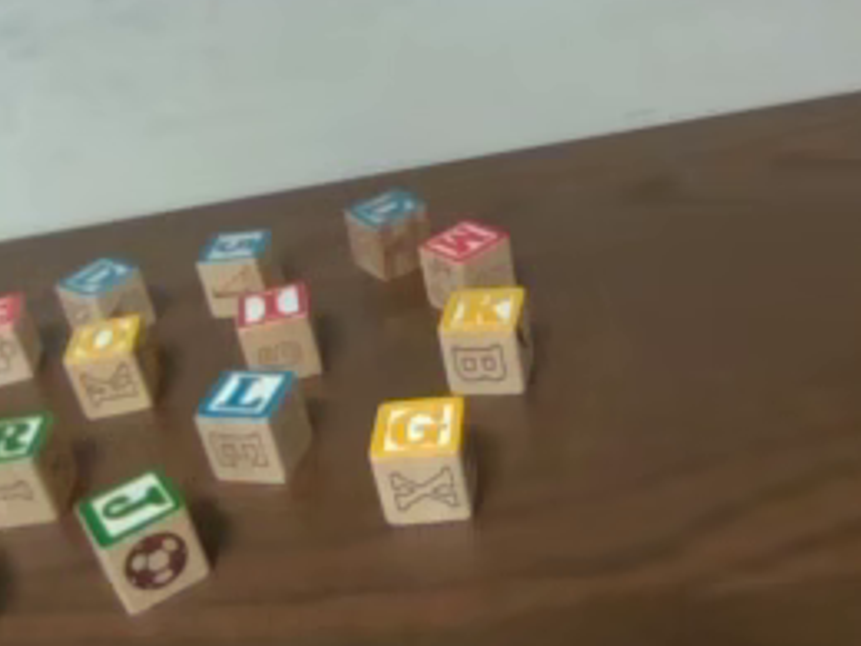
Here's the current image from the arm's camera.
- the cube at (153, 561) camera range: 34.7cm
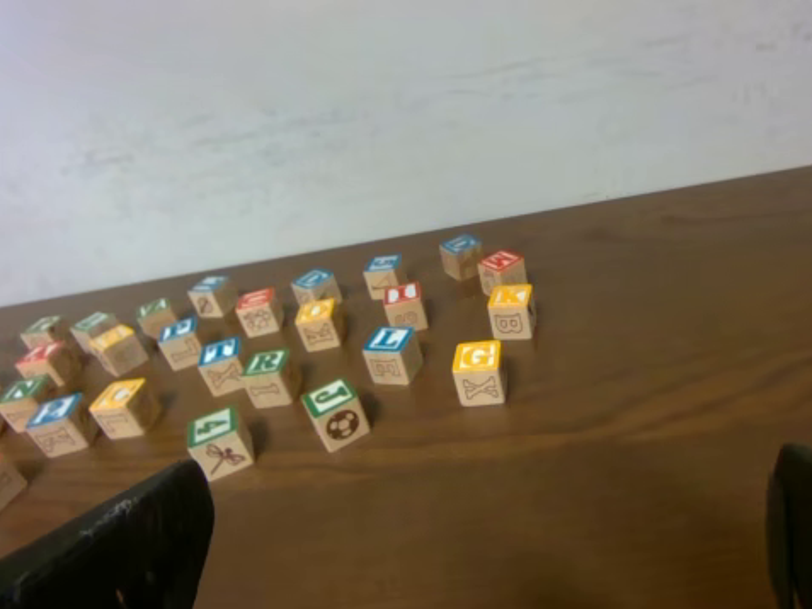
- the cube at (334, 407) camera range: 34.1cm
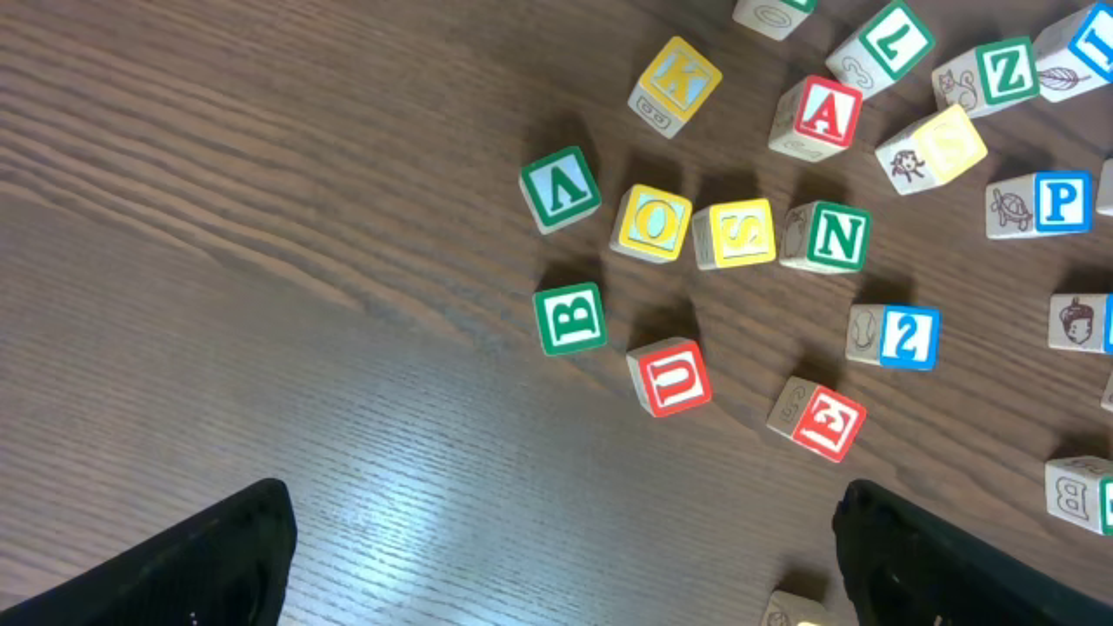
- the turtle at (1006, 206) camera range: 29.5cm
